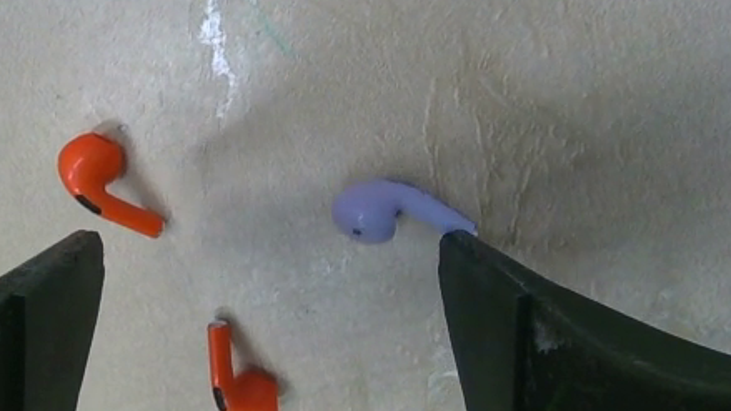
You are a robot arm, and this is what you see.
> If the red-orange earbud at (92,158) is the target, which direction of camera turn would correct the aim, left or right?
left
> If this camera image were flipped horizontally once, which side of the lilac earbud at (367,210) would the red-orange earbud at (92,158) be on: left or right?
right
